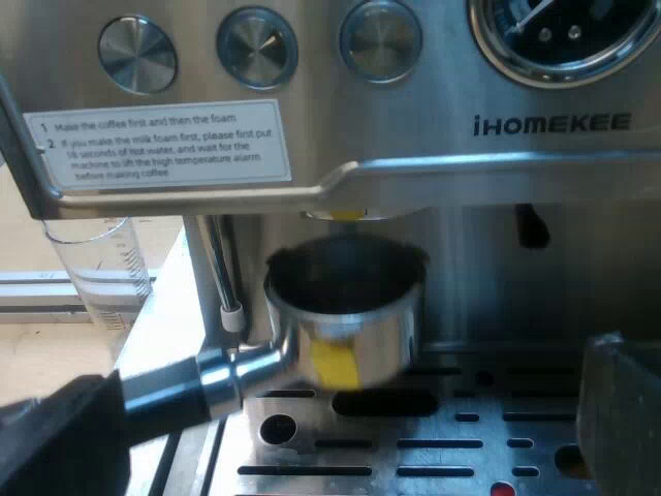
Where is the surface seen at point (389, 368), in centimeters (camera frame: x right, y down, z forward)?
(1.8, 4.0, 23.0)

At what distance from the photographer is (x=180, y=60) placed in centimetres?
16.3

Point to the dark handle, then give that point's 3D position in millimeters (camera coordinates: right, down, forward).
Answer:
[165,400], at (-61, 49, 221)

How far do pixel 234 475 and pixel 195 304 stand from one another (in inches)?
5.58

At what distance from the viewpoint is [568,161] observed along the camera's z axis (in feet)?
0.567

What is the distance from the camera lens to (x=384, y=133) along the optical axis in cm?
17.4

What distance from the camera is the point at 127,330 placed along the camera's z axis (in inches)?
17.13

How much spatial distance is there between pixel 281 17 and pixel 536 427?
24.3cm

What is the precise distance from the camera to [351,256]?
0.853 feet

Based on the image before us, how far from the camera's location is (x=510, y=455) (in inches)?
12.03

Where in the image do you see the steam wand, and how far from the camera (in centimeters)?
(219,269), 34.2 centimeters

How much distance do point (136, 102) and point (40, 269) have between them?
436 millimetres

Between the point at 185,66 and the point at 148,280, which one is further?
the point at 148,280

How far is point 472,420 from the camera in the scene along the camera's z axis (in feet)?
1.062

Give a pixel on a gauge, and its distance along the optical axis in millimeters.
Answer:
[564,31], 156 millimeters

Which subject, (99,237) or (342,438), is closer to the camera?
(342,438)

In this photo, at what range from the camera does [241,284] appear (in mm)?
345

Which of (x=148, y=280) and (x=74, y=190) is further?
(x=148, y=280)

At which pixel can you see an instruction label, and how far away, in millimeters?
(160, 143), 179 millimeters

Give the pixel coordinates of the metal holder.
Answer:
(346,310)

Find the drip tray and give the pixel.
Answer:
(434,444)

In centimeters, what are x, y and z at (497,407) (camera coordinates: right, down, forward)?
(8.1, 7.7, 32.8)

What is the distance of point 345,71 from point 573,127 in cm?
6.2
